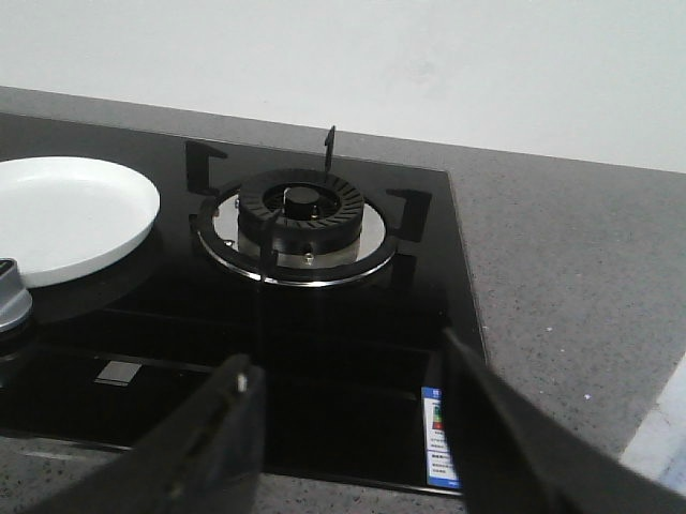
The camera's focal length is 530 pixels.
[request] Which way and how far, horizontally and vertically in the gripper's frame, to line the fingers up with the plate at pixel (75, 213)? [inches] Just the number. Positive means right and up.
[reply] -8.9, -2.4
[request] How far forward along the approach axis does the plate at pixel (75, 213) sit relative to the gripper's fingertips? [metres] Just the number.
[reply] 0.325
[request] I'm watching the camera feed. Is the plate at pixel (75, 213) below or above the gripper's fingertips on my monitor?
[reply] above
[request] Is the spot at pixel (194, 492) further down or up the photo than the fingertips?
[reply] down
